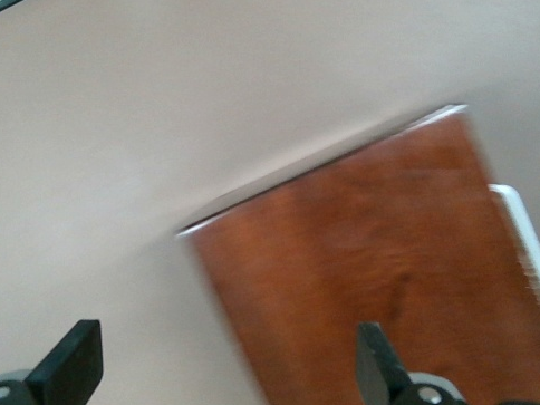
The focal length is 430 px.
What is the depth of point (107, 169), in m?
0.587
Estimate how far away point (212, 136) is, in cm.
57.6
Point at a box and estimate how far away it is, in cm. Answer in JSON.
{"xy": [397, 277], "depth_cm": 36.7}
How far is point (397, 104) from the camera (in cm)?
56.3
